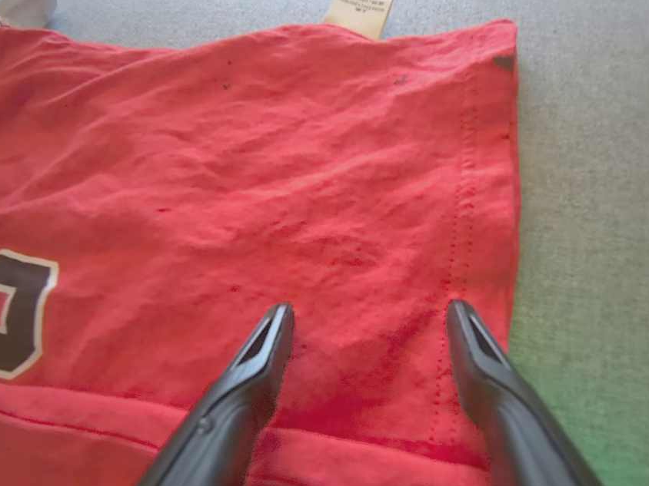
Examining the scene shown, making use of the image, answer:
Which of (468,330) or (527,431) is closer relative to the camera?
(527,431)

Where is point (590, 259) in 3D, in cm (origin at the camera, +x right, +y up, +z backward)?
(8.2, -0.5, -11.1)

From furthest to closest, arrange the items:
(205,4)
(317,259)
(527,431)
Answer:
1. (205,4)
2. (317,259)
3. (527,431)

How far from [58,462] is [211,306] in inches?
2.02

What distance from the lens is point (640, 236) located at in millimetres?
111

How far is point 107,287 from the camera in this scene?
0.123m

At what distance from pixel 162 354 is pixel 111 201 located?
5.9 cm

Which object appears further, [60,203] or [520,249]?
[60,203]

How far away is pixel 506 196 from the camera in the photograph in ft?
0.384

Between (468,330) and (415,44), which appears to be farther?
(415,44)

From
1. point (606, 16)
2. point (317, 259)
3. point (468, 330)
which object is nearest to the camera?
point (468, 330)

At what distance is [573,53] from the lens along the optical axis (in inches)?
6.29

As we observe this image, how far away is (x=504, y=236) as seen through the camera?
11.1 centimetres

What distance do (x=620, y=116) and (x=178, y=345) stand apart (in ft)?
0.572

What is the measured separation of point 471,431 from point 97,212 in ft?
0.433

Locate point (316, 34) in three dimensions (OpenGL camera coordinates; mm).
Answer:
(-3, 91, -168)

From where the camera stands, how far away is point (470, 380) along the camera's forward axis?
0.257ft

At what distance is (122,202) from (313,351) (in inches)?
3.29

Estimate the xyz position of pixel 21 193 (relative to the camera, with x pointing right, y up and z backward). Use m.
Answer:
(-0.114, 0.019, -0.153)

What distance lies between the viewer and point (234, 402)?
2.97 inches

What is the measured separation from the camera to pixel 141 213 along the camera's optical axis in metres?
0.131

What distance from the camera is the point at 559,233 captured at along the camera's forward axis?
117 millimetres

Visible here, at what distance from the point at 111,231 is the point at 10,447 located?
6.5 centimetres
